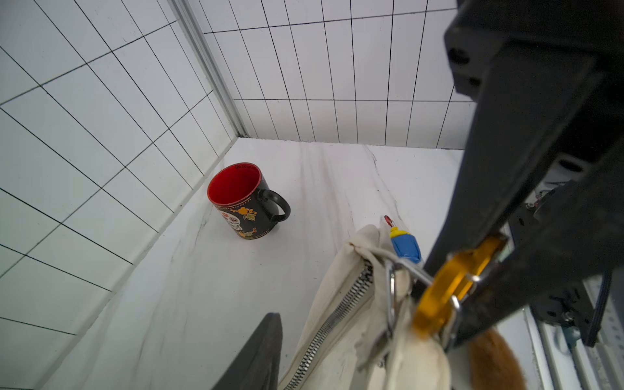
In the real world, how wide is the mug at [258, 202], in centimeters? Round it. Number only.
10
